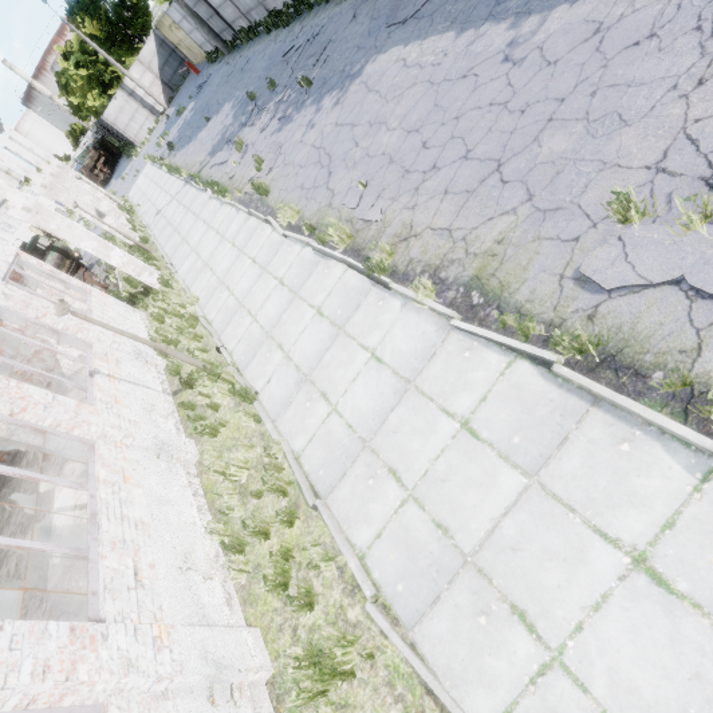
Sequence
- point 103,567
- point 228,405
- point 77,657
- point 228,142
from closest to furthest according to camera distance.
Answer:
1. point 77,657
2. point 103,567
3. point 228,405
4. point 228,142

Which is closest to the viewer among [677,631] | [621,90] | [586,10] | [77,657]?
[677,631]

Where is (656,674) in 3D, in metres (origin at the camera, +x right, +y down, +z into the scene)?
(2.10, 2.24, 2.98)

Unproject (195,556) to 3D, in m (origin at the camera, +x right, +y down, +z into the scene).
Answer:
(-2.43, 3.02, 6.27)

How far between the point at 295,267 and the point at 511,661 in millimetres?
7757

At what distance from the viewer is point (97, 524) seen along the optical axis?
19.0 feet

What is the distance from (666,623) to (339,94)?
12.9m

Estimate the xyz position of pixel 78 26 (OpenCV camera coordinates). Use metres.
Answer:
(-23.44, -27.70, 36.65)

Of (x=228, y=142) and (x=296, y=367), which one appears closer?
(x=296, y=367)

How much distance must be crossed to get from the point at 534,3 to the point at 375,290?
18.4 ft

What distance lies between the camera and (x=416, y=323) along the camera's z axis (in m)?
6.03

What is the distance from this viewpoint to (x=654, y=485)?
11.4ft

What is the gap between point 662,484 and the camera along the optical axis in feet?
11.3

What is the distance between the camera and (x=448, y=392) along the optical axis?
17.1 feet

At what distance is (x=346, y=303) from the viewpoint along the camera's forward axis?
7.45m

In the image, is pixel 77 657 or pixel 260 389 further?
pixel 260 389

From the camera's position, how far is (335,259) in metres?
8.24

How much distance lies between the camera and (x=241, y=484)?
7207 millimetres

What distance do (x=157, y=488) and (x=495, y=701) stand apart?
5863mm

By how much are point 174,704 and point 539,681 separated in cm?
357

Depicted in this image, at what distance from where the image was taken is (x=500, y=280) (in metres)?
5.44

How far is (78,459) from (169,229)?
12.1 m

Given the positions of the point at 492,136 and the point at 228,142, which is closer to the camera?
the point at 492,136
